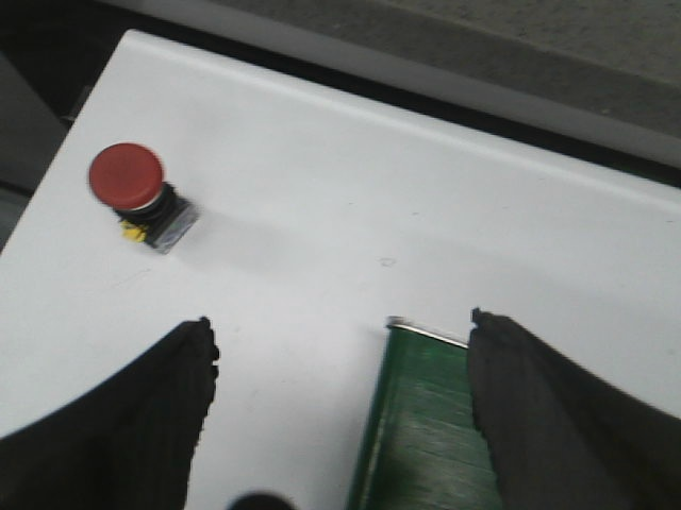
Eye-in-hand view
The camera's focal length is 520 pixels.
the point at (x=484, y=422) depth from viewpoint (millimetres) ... 113
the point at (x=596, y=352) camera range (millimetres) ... 321
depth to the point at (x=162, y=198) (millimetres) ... 289
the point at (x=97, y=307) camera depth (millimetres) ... 317
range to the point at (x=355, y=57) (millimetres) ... 353
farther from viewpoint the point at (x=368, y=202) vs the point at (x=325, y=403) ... point at (x=368, y=202)
